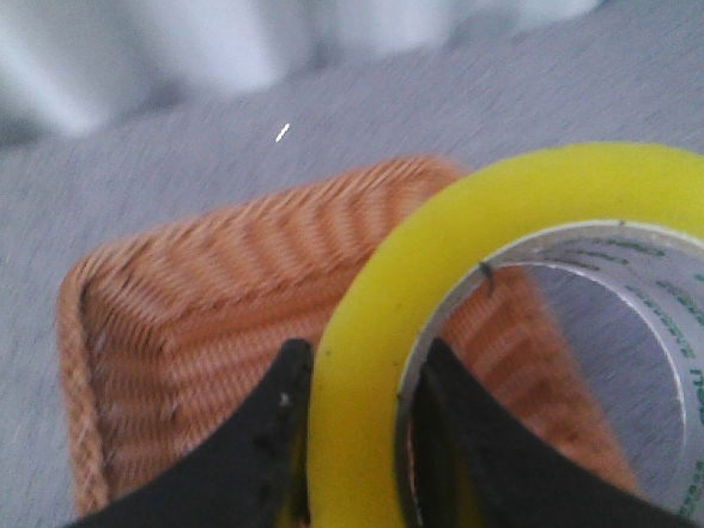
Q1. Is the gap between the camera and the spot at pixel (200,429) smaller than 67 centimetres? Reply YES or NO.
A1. YES.

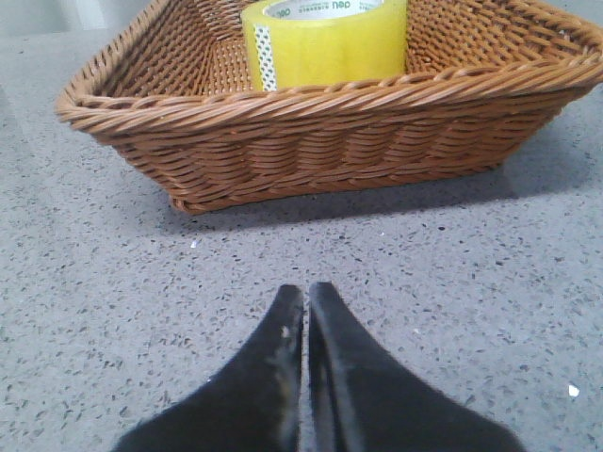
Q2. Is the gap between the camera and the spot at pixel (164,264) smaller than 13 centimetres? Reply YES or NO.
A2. NO.

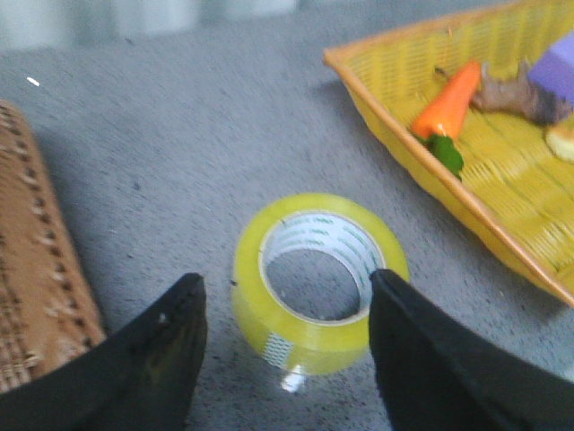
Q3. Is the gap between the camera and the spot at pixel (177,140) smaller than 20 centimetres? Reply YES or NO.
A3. NO.

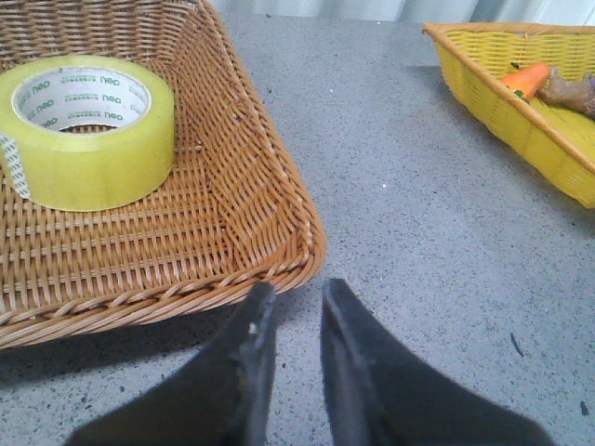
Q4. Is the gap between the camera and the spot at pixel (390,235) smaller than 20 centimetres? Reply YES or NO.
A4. NO.

